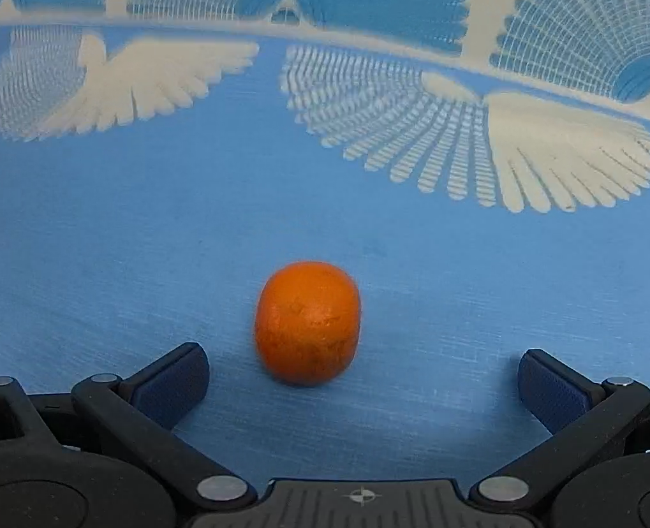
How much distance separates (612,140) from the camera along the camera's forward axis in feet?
0.855

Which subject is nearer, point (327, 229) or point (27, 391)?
point (27, 391)

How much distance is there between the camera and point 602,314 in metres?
0.161

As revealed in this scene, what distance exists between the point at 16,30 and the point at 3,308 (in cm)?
35.6

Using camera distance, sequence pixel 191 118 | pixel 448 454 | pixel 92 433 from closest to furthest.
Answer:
pixel 92 433 < pixel 448 454 < pixel 191 118

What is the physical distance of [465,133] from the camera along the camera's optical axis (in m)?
0.257

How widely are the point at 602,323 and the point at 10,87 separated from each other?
1.445 ft

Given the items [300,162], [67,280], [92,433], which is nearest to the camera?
[92,433]

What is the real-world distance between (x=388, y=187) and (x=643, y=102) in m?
0.242

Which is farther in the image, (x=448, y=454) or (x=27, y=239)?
(x=27, y=239)

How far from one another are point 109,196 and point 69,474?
18.4cm

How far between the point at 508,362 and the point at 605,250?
84mm

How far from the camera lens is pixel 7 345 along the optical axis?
0.491 feet

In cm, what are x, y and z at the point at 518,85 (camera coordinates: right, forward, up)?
(13.8, 30.5, 12.8)

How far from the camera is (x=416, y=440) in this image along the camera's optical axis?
130 millimetres

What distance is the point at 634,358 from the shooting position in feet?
0.478

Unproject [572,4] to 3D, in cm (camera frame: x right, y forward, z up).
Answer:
(17.4, 27.0, 18.4)

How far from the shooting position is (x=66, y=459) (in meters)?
0.061

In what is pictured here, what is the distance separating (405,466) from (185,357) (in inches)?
2.67

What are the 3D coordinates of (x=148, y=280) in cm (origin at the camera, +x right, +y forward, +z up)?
(-6.8, 17.6, -0.7)

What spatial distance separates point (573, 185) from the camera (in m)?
0.223

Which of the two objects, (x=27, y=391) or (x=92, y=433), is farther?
(x=27, y=391)

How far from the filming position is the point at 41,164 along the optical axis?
0.785ft
